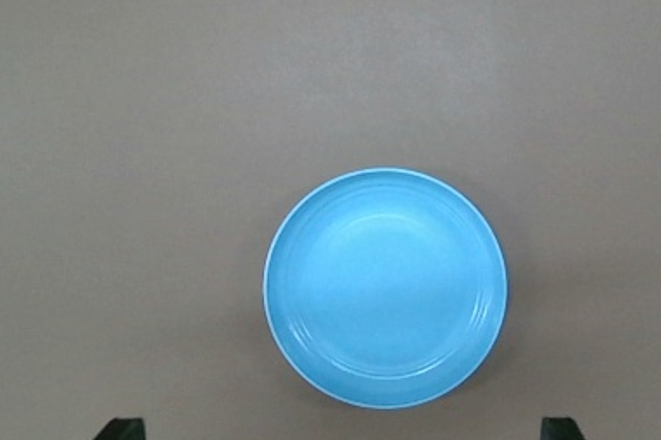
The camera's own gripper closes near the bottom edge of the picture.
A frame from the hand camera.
Is the blue plate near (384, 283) within 3 centimeters of the gripper's line of approach?
A. No
B. Yes
Answer:
A. No
After a 30 centimeters push forward along its pointing axis, is the end effector still shy of the blue plate?
A. Yes
B. No
Answer:
A. Yes
